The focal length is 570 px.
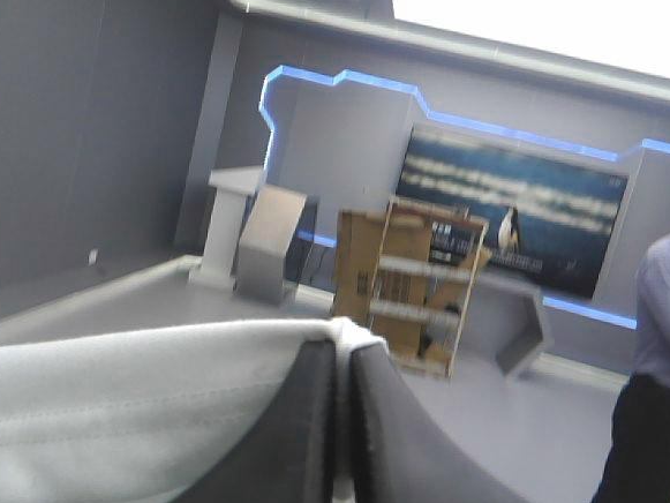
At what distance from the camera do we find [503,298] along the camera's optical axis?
15.431 feet

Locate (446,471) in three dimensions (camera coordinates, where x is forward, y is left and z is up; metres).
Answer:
(0.074, -0.014, -0.028)

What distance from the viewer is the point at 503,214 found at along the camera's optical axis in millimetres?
4673

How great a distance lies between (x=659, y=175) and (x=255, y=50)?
11.078ft

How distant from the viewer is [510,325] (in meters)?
4.715

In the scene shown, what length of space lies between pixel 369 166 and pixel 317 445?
4723mm

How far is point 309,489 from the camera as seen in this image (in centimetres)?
7.0

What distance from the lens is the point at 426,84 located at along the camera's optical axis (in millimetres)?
4588

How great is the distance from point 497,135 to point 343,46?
4.754 ft

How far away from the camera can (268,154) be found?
4.846 metres

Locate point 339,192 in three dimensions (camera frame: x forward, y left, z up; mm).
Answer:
(4811, -39, 505)

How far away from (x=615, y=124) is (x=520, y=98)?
737 mm

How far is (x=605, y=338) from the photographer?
4687 mm

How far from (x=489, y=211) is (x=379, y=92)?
132.5 cm

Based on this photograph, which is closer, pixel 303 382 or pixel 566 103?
pixel 303 382

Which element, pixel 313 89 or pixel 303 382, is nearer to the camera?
pixel 303 382

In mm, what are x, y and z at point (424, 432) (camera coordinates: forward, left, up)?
(83, -13, -26)

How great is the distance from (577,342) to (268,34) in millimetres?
3596

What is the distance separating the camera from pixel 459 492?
0.069 metres

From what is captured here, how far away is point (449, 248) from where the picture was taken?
4.194 meters

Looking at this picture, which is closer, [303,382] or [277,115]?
[303,382]
